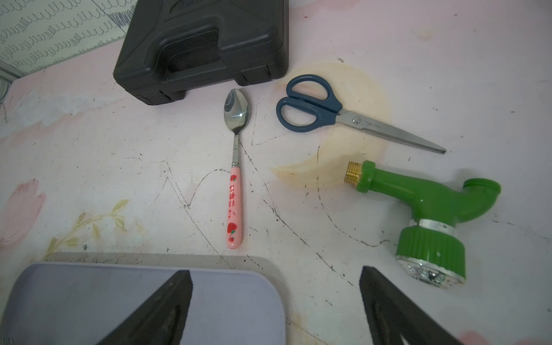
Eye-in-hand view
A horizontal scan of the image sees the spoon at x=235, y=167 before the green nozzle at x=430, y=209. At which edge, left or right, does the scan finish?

Right

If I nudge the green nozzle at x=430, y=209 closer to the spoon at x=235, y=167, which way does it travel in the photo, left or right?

Left

